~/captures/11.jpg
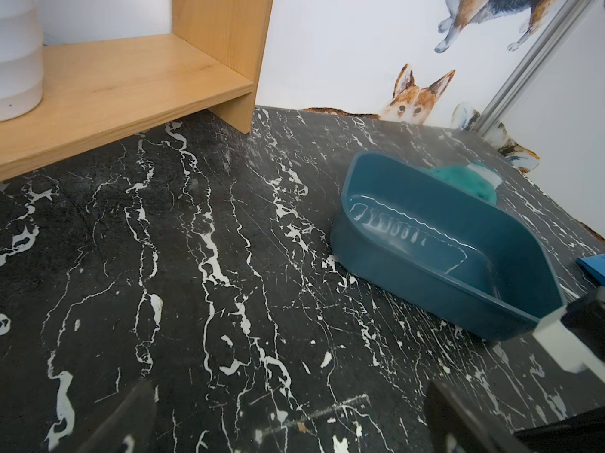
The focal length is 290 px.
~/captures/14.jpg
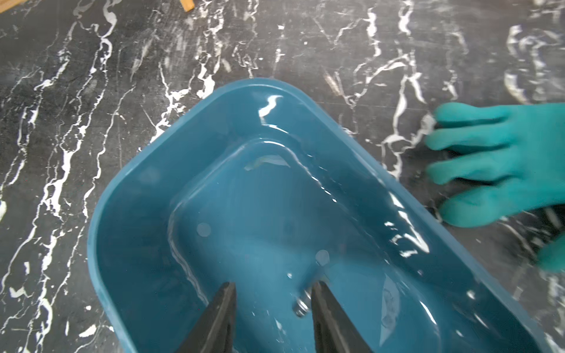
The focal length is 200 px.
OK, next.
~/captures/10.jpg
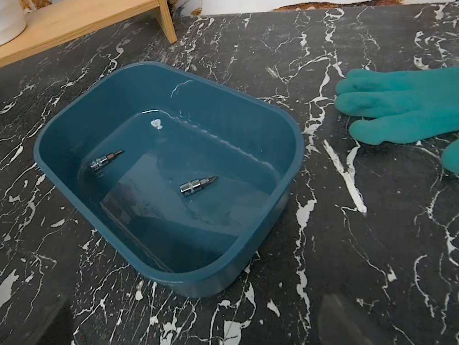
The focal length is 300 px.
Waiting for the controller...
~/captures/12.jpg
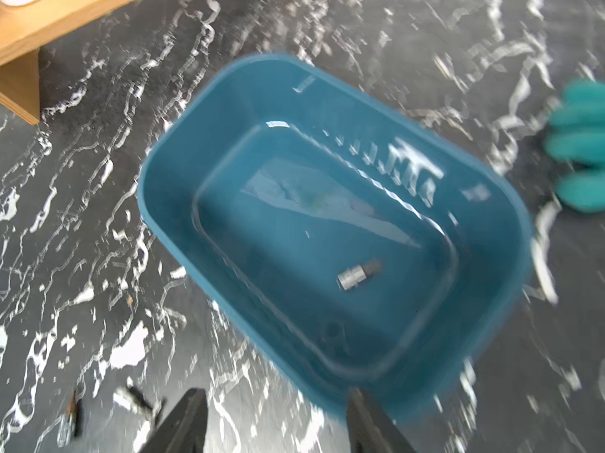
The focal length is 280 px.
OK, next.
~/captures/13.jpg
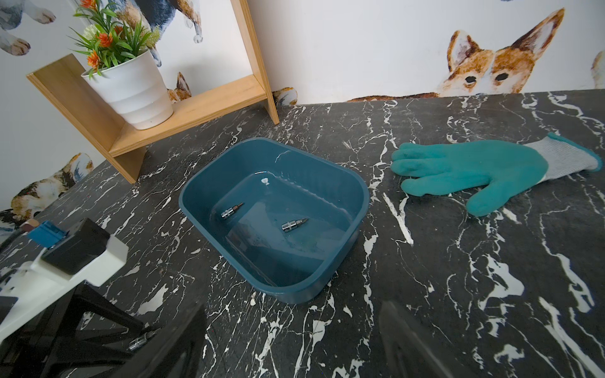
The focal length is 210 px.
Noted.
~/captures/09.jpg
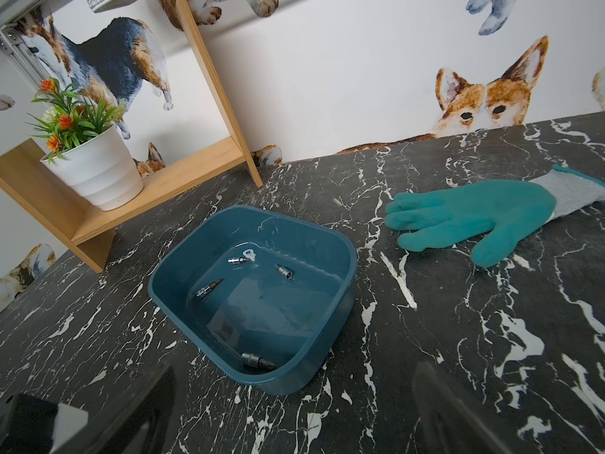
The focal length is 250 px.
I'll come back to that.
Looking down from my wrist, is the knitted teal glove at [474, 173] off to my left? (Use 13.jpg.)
no

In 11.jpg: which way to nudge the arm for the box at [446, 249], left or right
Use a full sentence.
Relative to my fingers, the box at [446, 249] is on my right.

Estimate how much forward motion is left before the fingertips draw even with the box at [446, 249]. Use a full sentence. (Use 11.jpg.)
The gripper's remaining advance to be level with the box at [446, 249] is 27.6cm.

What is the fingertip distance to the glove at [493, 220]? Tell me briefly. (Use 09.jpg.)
Straight-line range from the fingertips to the glove at [493, 220]: 29.9cm.

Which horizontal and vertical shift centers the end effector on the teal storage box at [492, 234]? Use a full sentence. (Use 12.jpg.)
Getting the TCP in line with the teal storage box at [492, 234] takes 13.3cm right and 1.6cm up.

